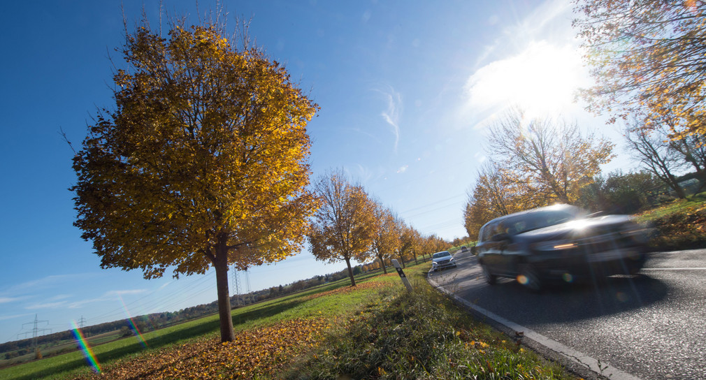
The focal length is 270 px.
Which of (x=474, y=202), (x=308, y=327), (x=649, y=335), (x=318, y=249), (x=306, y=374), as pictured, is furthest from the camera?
(x=474, y=202)

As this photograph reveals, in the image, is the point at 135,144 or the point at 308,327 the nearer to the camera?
the point at 135,144

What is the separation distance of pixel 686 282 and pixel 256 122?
857cm

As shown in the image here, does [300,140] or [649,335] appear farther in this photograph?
[300,140]

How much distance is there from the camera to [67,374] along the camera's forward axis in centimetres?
836

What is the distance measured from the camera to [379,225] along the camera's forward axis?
88.5ft

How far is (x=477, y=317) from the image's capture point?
180 inches

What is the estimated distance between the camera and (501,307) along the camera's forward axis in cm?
498

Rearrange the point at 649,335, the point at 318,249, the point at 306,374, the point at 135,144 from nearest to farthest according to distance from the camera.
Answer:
the point at 649,335 < the point at 306,374 < the point at 135,144 < the point at 318,249

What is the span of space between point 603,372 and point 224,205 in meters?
6.77

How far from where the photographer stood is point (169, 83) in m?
7.02

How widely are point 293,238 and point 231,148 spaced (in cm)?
319

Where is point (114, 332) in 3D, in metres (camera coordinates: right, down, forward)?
(-48.60, 29.10, 54.75)

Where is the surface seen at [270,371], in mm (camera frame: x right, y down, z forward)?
(-1360, 3015, 4453)

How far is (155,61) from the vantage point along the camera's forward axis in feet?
23.4

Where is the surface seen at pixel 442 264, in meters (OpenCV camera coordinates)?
(5.96, 4.98, 17.98)

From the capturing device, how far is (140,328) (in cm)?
4172

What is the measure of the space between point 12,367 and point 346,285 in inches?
860

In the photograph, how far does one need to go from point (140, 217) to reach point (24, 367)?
1769cm

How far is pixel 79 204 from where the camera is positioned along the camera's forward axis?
622cm

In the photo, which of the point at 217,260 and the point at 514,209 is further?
the point at 514,209

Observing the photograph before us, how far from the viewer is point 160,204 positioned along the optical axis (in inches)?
230

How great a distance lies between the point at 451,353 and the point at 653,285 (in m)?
3.62
